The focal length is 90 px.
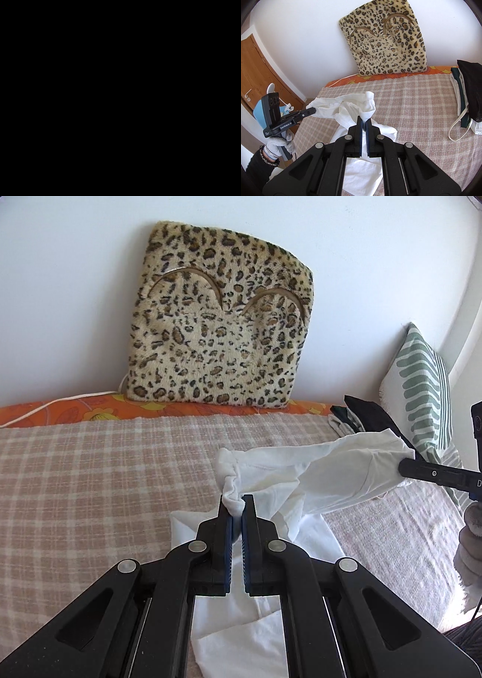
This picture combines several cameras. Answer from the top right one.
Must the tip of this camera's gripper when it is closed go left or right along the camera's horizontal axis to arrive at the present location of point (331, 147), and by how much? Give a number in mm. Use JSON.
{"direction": "left", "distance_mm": 27}

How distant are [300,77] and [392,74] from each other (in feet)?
3.89

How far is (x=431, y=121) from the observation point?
0.660ft

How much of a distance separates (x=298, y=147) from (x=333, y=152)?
21.19 inches

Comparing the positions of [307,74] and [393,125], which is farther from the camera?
[307,74]

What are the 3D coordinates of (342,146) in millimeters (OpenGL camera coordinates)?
(-16, -40, -64)

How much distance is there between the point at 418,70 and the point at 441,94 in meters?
0.15

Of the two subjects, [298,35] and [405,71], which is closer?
[405,71]

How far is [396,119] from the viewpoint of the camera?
0.26 metres

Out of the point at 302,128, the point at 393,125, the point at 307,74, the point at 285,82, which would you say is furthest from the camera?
the point at 285,82

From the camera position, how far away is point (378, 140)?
0.241ft

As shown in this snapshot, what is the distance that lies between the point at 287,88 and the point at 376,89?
66.61 inches

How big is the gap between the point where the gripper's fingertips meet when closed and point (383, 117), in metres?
0.18

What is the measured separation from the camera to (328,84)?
70.4 cm

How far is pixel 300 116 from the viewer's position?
0.19 m

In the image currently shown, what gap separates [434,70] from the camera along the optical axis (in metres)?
0.31

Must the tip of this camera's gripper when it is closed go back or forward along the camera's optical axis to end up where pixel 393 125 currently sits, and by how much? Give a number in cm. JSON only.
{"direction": "forward", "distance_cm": 12.7}

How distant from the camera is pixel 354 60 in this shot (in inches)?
22.13

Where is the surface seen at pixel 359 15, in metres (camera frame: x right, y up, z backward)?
(-0.014, 0.351, -0.300)

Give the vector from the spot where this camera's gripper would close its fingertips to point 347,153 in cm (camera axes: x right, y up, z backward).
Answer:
(-1.3, -1.1, 6.5)

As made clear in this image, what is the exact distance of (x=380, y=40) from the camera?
354 mm

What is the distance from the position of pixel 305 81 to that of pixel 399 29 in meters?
1.25

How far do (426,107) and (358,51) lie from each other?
394mm

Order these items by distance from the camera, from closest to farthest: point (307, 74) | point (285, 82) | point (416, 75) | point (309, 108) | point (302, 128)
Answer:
point (309, 108), point (416, 75), point (302, 128), point (307, 74), point (285, 82)

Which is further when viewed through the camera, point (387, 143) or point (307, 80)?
point (307, 80)

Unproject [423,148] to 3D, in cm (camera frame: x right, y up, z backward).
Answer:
(15.3, -13.5, -16.8)

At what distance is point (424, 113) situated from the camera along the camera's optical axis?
9.00 inches
